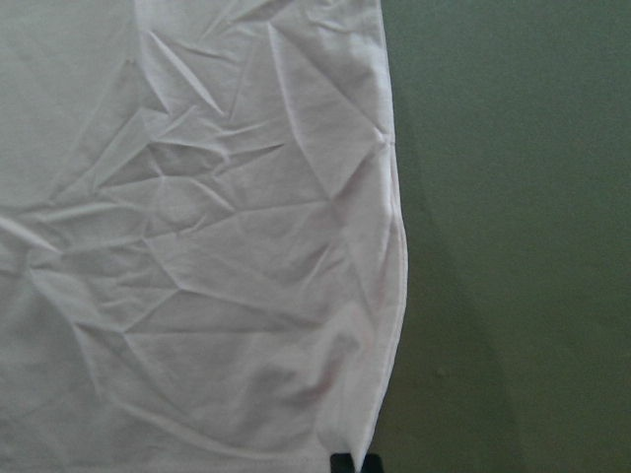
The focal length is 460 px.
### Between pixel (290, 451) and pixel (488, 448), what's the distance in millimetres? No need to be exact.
Around 79 mm, point to point.

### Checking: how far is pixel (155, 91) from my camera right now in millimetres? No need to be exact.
207 mm from the camera.

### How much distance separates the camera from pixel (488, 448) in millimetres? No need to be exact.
180 mm, roughly.

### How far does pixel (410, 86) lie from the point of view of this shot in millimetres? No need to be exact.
I'd say 195 mm.

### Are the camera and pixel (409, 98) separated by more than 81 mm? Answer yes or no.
yes

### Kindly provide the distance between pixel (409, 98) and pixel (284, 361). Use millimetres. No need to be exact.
The distance is about 124 mm.

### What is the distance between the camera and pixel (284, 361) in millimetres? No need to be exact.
Pixel (284, 361) sits about 191 mm away.

